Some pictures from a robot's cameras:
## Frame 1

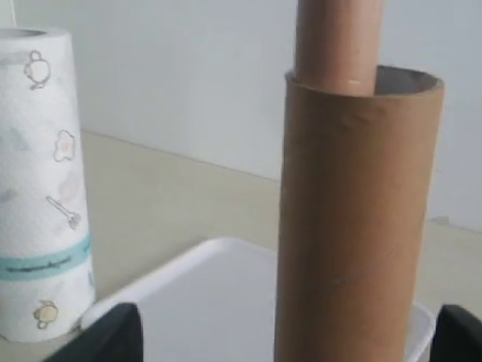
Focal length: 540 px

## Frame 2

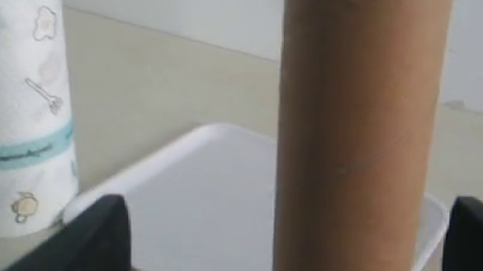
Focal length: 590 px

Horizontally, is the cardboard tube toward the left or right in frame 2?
Right
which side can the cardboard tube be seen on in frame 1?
Right
